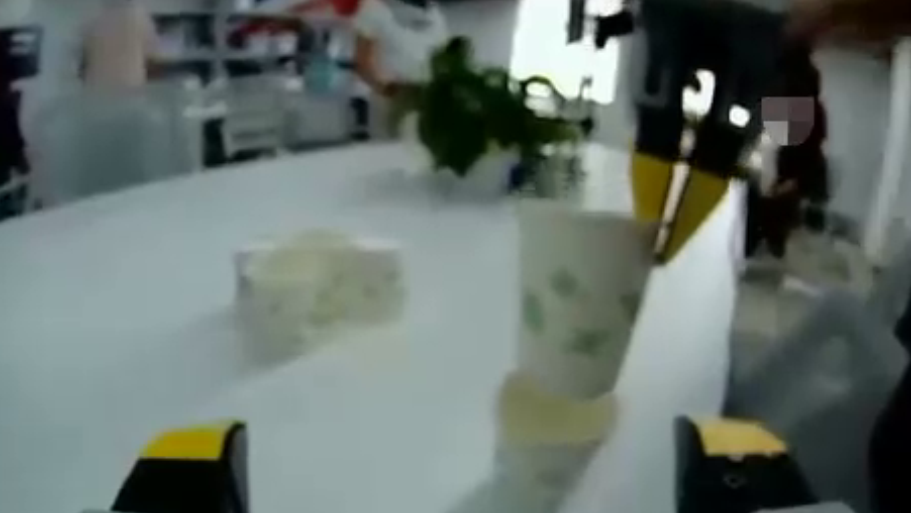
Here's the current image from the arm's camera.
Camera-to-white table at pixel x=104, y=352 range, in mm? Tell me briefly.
It's about 325mm away.
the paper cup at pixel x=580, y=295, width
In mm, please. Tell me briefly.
roughly 56mm
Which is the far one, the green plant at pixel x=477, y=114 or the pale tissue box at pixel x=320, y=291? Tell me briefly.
The green plant is more distant.
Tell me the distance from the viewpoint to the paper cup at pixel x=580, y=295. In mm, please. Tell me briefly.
176mm.
